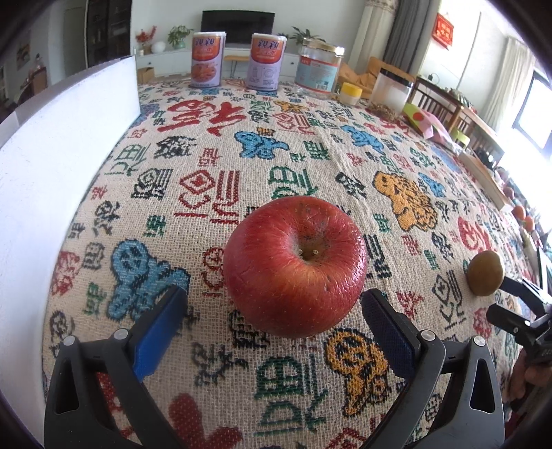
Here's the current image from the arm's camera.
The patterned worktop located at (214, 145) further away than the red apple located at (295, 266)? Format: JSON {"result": true}
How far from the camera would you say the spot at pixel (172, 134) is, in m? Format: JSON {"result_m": 0.213}
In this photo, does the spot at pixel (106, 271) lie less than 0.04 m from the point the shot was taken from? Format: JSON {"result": false}
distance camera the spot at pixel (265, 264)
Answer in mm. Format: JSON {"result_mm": 76}
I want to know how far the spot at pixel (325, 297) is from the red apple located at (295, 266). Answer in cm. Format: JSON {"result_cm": 1.6}
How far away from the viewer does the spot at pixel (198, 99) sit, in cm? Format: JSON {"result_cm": 29.1}
